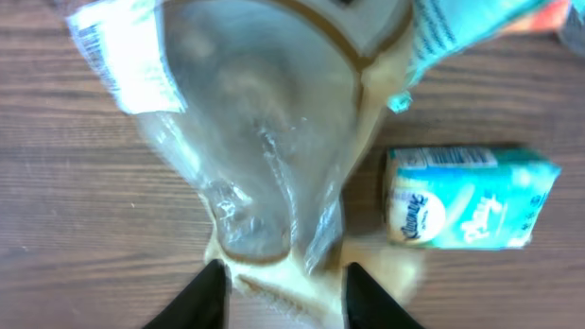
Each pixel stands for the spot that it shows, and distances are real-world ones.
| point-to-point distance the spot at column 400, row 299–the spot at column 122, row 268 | 8.5 inches |
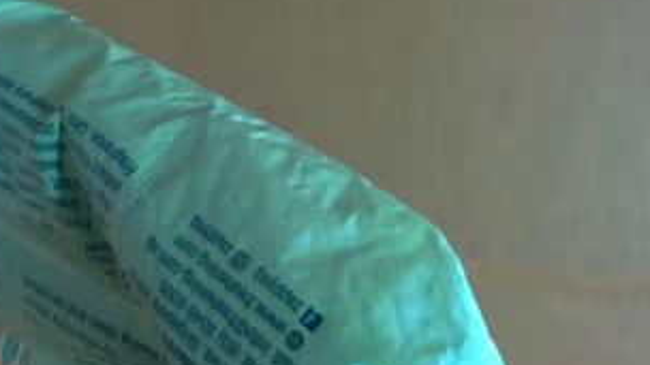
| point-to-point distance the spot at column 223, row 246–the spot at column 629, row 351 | 7.7 inches |
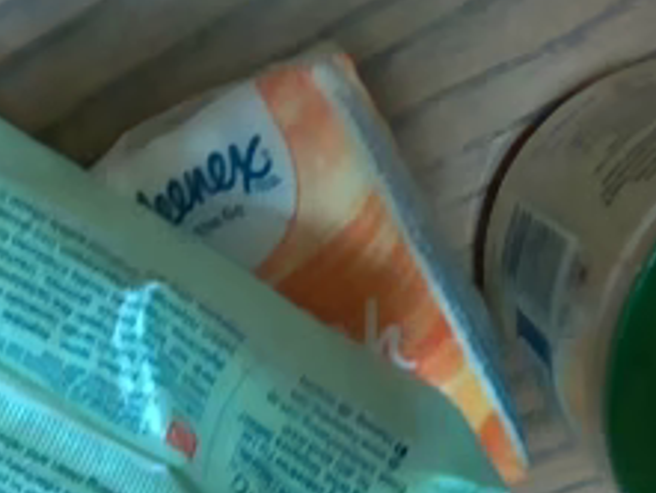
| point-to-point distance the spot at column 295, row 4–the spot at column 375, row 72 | 0.7 inches |
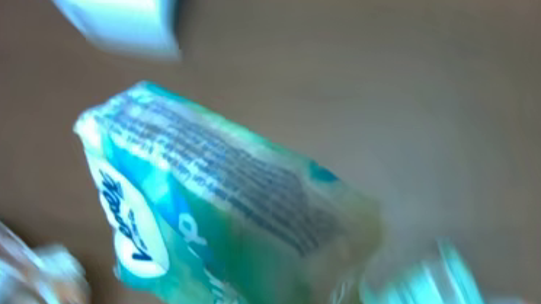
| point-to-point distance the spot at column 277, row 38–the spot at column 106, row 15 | 5.3 inches |
